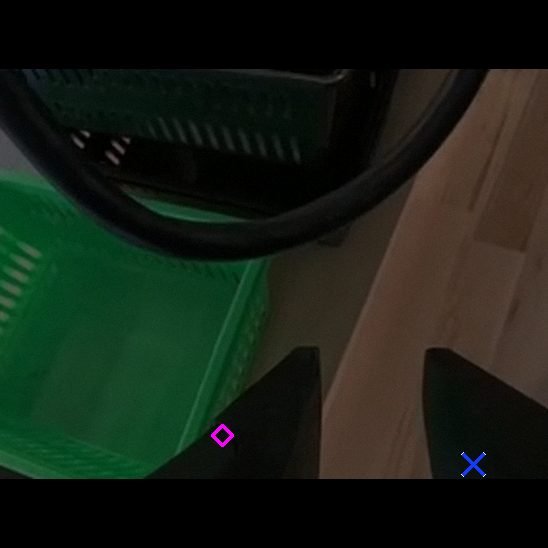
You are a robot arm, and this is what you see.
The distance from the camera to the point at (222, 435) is 73 mm.
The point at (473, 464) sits 79 mm from the camera.
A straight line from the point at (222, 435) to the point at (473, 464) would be 33 mm long.
